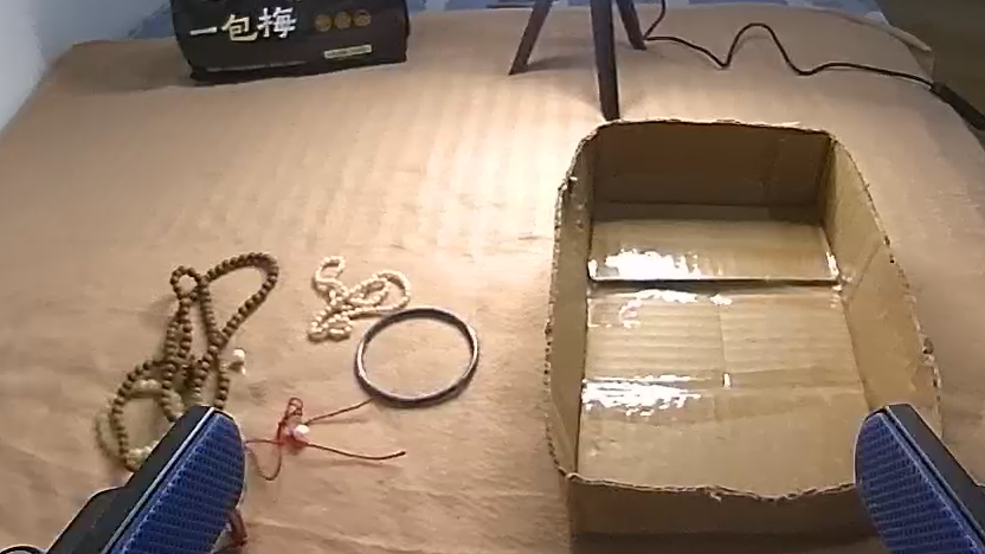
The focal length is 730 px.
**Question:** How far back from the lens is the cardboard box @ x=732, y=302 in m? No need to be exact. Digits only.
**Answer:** 0.42

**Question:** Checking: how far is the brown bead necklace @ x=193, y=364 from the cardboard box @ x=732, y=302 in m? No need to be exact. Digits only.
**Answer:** 0.32

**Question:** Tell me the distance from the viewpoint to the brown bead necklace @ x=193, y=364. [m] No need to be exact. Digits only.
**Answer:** 0.39

